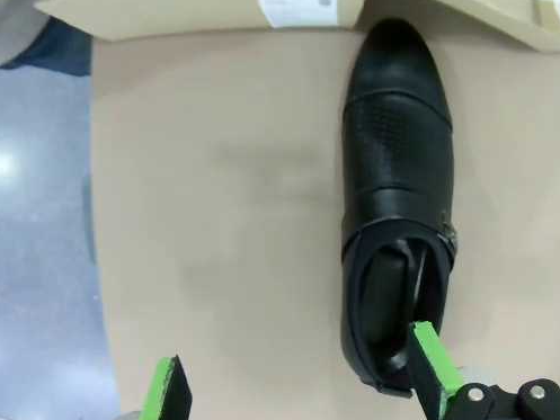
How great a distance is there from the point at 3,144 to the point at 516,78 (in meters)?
1.517

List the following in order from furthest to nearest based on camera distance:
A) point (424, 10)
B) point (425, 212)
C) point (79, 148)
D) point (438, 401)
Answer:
point (79, 148) → point (424, 10) → point (425, 212) → point (438, 401)

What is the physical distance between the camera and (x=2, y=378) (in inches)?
53.19

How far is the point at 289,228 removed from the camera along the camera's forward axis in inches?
13.04

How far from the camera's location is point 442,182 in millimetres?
271

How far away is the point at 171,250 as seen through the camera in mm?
341

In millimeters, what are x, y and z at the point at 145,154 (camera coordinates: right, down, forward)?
(-114, -48, 332)

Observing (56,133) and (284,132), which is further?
(56,133)

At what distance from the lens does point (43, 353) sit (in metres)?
1.312

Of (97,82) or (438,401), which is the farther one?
(97,82)

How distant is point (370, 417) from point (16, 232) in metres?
1.387

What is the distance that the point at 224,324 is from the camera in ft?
1.137

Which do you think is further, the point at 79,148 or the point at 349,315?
the point at 79,148

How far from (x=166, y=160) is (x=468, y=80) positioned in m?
0.262

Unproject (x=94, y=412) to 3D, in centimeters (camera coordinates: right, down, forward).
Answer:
(-72.1, 77.6, 132.5)

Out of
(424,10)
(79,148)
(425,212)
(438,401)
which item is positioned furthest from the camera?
(79,148)

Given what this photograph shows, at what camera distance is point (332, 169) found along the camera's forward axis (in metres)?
0.323

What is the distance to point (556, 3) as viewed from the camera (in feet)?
0.774

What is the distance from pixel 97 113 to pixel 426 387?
1.101 feet

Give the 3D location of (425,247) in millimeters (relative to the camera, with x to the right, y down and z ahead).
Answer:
(96, 24, 256)

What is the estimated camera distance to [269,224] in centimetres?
33.2

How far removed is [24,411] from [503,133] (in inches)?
75.38

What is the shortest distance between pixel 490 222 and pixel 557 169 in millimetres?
84
